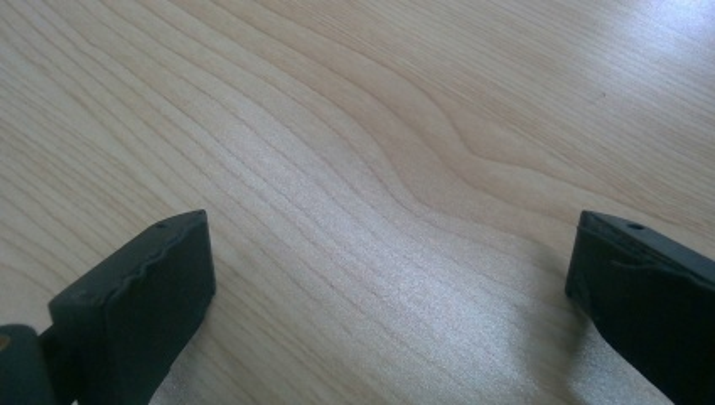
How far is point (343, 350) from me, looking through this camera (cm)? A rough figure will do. Approximately 9 centimetres.
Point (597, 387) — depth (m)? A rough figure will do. Approximately 0.09 metres.
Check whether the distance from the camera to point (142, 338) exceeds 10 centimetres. Nope.
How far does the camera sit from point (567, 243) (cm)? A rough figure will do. Approximately 10 centimetres.
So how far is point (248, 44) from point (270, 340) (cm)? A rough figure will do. Approximately 11 centimetres.
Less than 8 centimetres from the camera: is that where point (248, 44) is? Nope.
